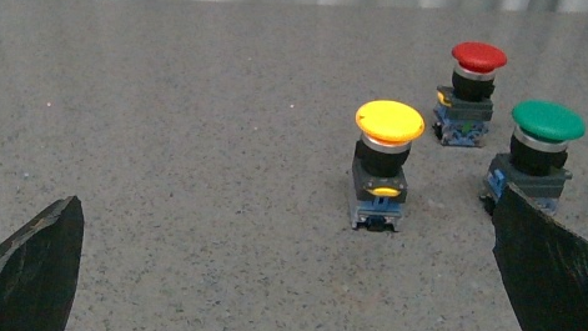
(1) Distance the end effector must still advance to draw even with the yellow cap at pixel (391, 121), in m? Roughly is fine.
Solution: 0.16 meters
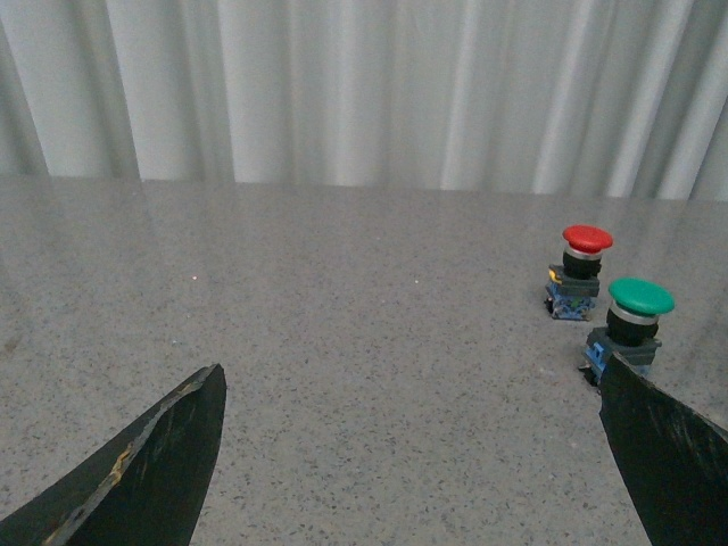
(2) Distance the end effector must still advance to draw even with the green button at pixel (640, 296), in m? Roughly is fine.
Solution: 0.16 meters
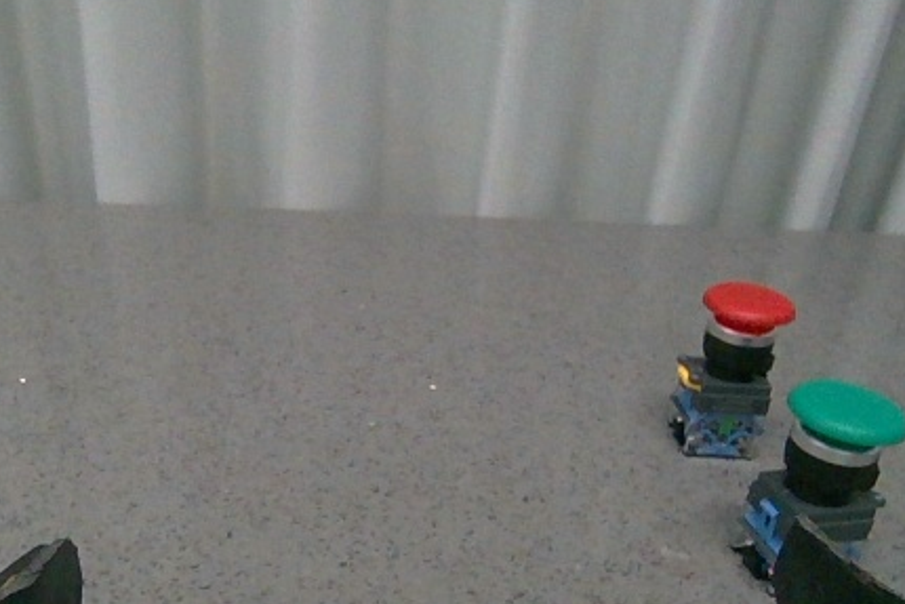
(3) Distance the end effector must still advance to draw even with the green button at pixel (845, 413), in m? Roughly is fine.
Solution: 0.16 meters
